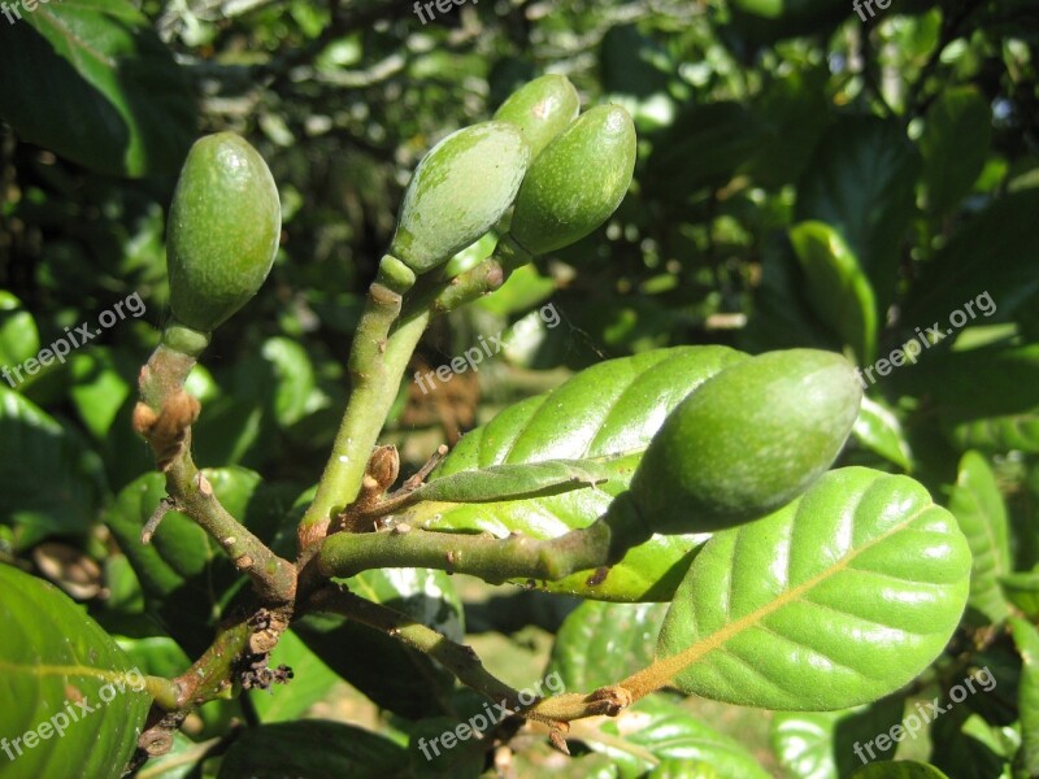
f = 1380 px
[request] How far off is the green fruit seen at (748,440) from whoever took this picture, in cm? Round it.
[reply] It's about 20 centimeters away.
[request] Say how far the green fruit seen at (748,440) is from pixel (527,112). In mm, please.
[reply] Around 95 millimeters.
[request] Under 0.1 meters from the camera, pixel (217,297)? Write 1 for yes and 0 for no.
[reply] 0
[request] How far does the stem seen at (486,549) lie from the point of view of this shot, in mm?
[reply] The depth is 220 millimeters.
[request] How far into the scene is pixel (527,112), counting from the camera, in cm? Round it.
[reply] 27 centimeters from the camera.
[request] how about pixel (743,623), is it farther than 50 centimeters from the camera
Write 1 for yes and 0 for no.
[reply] 0
